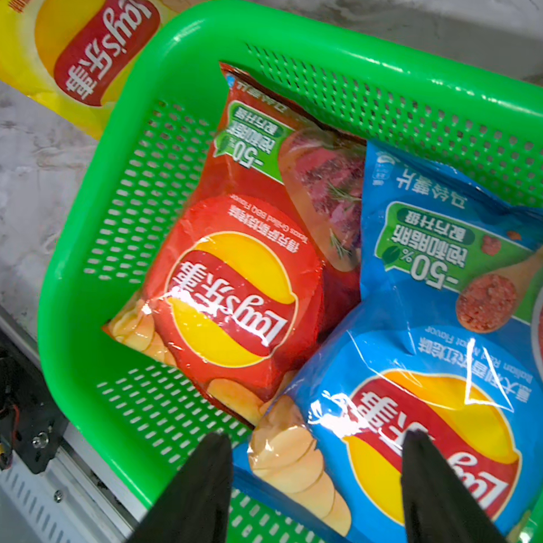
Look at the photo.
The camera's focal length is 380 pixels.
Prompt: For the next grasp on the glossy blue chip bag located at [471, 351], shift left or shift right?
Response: The glossy blue chip bag located at [471, 351]? right.

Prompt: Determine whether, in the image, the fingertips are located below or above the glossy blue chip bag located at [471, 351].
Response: The fingertips appear below the glossy blue chip bag located at [471, 351] in the image.

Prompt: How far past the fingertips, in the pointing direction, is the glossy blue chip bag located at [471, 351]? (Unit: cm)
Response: Something like 7.1 cm.

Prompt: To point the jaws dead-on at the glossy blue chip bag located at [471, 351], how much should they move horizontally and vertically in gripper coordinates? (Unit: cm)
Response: Move the gripper 7.1 cm to the right and 3.4 cm down.

